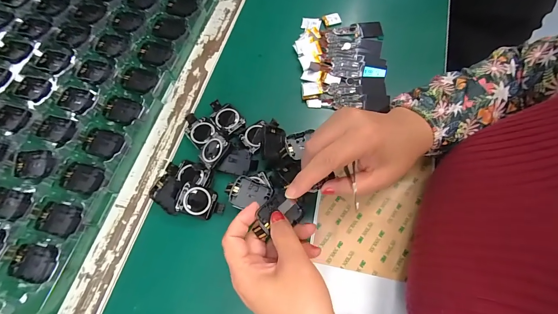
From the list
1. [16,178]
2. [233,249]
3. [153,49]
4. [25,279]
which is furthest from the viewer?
[153,49]

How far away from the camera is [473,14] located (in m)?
0.57

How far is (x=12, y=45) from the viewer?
15.72 inches

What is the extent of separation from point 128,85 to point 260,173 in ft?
0.70

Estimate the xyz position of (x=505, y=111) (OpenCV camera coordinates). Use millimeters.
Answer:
(235, -48, 291)

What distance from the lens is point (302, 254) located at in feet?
0.70

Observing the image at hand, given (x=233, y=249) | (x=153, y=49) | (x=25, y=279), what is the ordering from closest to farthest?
(x=233, y=249), (x=25, y=279), (x=153, y=49)

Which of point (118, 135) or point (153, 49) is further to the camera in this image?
point (153, 49)

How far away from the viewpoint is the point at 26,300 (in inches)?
10.47

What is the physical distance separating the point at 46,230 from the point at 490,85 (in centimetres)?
48.7

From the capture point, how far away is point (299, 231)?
0.25 meters

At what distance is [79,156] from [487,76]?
460 millimetres

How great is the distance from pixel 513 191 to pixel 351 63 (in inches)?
8.94

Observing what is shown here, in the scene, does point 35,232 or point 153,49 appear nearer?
point 35,232

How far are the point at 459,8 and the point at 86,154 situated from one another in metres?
0.69

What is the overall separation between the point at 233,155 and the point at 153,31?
0.769 feet

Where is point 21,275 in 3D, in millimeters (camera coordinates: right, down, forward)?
(-254, 117, 277)

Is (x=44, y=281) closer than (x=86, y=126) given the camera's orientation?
Yes

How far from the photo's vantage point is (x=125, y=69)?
373mm

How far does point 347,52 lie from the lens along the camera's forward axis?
1.231 feet

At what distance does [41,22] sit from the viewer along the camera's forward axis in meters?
0.42

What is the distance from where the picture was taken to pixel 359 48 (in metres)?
0.37

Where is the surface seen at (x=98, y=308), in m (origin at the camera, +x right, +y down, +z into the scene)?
(-0.174, 0.146, 0.271)
